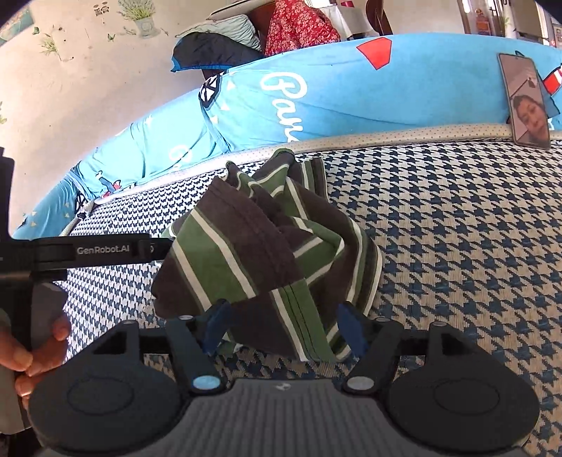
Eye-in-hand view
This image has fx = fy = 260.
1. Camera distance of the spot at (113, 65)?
I'd estimate 104.4 cm.
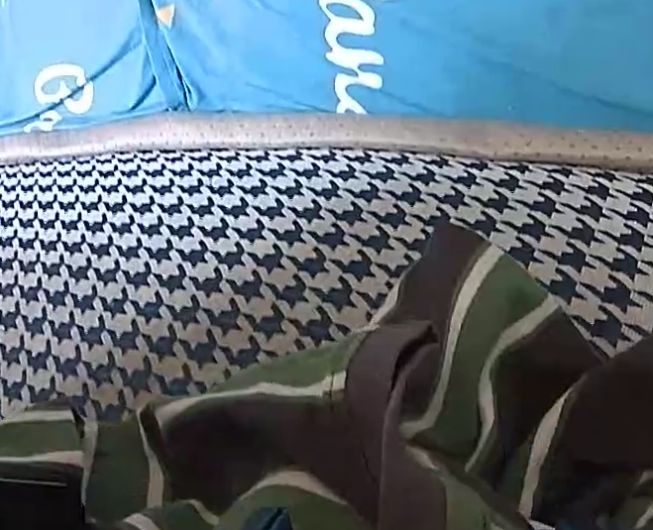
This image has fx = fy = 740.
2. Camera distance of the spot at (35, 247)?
I'd estimate 47.0 cm.
